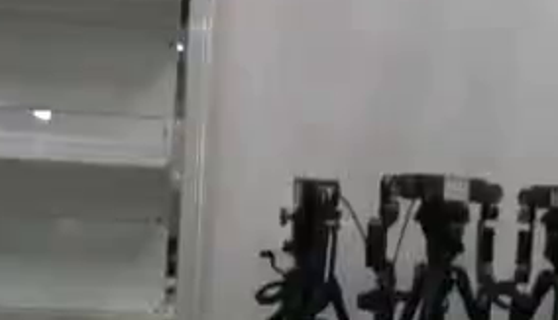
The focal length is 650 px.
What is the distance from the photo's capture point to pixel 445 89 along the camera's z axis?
1742 mm

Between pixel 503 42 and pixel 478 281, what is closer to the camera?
pixel 478 281

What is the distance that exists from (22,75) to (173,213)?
69.3cm

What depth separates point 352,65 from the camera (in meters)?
1.712

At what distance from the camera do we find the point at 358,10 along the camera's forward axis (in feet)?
5.671

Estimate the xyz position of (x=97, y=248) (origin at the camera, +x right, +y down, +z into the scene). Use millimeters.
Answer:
(-395, 195, 1424)

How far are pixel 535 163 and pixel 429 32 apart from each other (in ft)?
1.505

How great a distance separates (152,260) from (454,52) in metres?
0.956

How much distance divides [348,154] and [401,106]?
19.0cm

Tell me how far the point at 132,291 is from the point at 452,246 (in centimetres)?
69.5

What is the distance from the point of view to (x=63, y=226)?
1.423m

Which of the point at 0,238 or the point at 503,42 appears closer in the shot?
the point at 0,238

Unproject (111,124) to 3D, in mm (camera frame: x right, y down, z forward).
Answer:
(-371, -74, 1485)

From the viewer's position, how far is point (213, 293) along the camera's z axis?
1.581 meters

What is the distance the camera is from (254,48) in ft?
5.493

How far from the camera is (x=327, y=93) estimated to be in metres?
1.695

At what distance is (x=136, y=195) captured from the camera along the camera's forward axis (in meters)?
1.437

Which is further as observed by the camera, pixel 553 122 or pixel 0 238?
pixel 553 122

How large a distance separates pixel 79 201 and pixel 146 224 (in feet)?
0.494

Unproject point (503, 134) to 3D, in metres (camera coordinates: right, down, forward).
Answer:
(0.609, -0.067, 1.755)

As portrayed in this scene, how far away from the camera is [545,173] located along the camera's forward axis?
5.796 feet
